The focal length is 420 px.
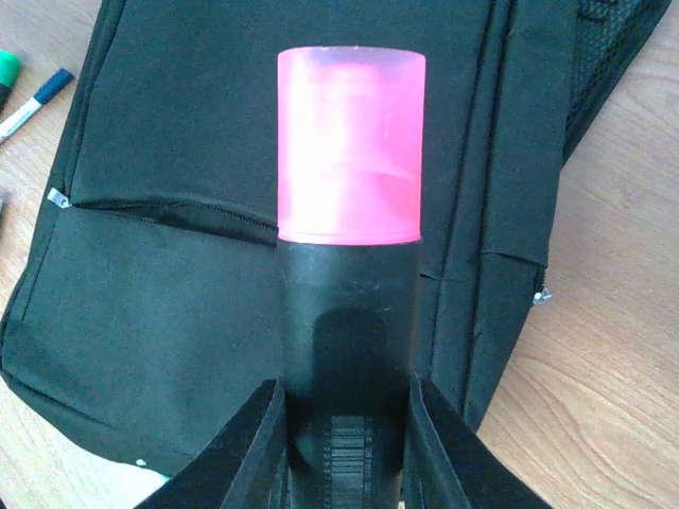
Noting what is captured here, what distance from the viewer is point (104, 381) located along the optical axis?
0.216 meters

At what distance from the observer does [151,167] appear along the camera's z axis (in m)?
0.226

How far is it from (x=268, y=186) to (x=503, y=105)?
0.131 m

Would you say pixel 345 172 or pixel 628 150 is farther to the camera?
pixel 628 150

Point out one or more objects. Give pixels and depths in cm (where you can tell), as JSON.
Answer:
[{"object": "blue-capped marker", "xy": [37, 101], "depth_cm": 39.3}, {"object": "bag", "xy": [159, 318], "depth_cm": 20.8}, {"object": "green cap", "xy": [5, 69]}]

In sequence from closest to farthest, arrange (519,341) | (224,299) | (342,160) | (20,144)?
(342,160) → (224,299) → (519,341) → (20,144)

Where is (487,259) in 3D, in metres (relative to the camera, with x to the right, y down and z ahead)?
(0.073, 0.003, 0.206)

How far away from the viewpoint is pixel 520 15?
227 mm

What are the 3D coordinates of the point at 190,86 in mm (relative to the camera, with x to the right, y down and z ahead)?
(-85, -95, 235)

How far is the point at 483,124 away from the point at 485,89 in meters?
0.019

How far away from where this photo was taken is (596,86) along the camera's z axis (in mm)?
271

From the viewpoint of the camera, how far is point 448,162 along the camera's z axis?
21.1 cm

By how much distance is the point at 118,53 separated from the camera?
0.263 m

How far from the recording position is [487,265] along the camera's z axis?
20.6cm

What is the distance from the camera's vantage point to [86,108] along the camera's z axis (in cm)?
26.5

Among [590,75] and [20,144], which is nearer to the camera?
[590,75]

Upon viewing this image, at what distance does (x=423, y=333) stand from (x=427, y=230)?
50mm

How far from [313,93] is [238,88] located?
177 mm
